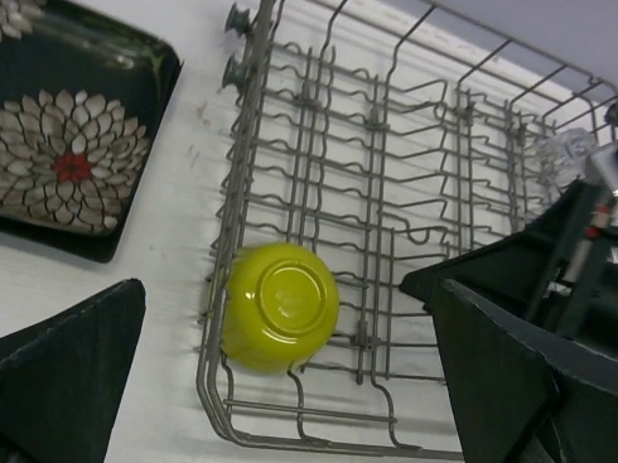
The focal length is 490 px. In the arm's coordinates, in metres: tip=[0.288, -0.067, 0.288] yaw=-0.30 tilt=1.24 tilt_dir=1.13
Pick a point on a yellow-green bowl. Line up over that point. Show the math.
Yellow-green bowl: pixel (281, 314)
Going straight down, the gripper lands at: (162, 379)
Gap right in the picture ≈ 0.076 m
Gap up in the picture ≈ 0.046 m
Picture right, in the arm's axes = (cos(yaw), sin(yaw)) = (cos(-0.30), sin(-0.30)) = (0.955, -0.296)
Picture up, in the arm's axes = (-sin(yaw), cos(yaw)) = (0.296, 0.955)
Move = gap right · picture right + gap up · picture up = 0.076 · (0.955, -0.296) + 0.046 · (0.296, 0.955) = (0.086, 0.021) m
Goal = tip + move = (0.288, -0.067) + (0.086, 0.021) = (0.374, -0.046) m
Length of the move = √(0.086² + 0.021²) = 0.089 m
Lined up before moving (within 0.02 m)? 0.089 ≥ 0.02, so no
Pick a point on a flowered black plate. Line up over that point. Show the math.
Flowered black plate: pixel (34, 97)
Going straight down, the gripper lands at: (162, 379)
Gap right in the picture ≈ -0.126 m
Gap up in the picture ≈ 0.211 m
Picture right, in the arm's axes = (cos(yaw), sin(yaw)) = (cos(-0.30), sin(-0.30)) = (0.955, -0.296)
Picture up, in the arm's axes = (-sin(yaw), cos(yaw)) = (0.296, 0.955)
Move = gap right · picture right + gap up · picture up = -0.126 · (0.955, -0.296) + 0.211 · (0.296, 0.955) = (-0.058, 0.239) m
Goal = tip + move = (0.288, -0.067) + (-0.058, 0.239) = (0.230, 0.172) m
Length of the move = √((-0.058)² + 0.239²) = 0.246 m
Lined up before moving (within 0.02 m)? 0.246 ≥ 0.02, so no
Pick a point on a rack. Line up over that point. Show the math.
Rack: pixel (385, 133)
Going straight down, the gripper lands at: (162, 379)
Gap right in the picture ≈ 0.208 m
Gap up in the picture ≈ 0.265 m
Picture right, in the arm's axes = (cos(yaw), sin(yaw)) = (cos(-0.30), sin(-0.30)) = (0.955, -0.296)
Picture up, in the arm's axes = (-sin(yaw), cos(yaw)) = (0.296, 0.955)
Move = gap right · picture right + gap up · picture up = 0.208 · (0.955, -0.296) + 0.265 · (0.296, 0.955) = (0.277, 0.192) m
Goal = tip + move = (0.288, -0.067) + (0.277, 0.192) = (0.565, 0.125) m
Length of the move = √(0.277² + 0.192²) = 0.337 m
Lined up before moving (within 0.02 m)? 0.337 ≥ 0.02, so no
